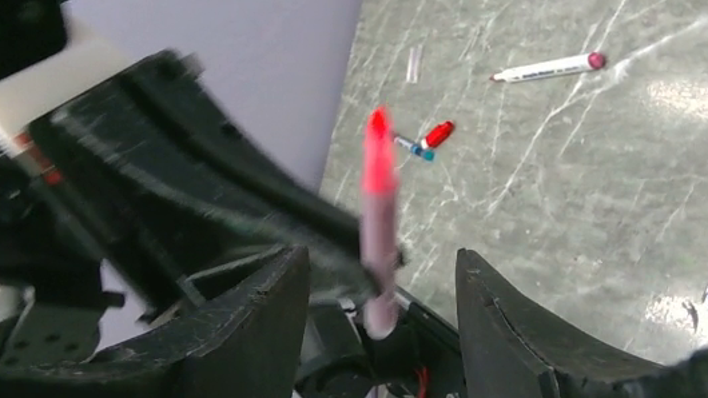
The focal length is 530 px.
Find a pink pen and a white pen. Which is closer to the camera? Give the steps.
Pink pen: pixel (378, 230), depth ≈ 16.1 cm
White pen: pixel (589, 60), depth ≈ 40.4 cm
Depths: 16.1 < 40.4
Closer: pink pen
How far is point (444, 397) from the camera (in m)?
0.501
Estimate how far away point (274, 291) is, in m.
0.108
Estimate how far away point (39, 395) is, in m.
0.044
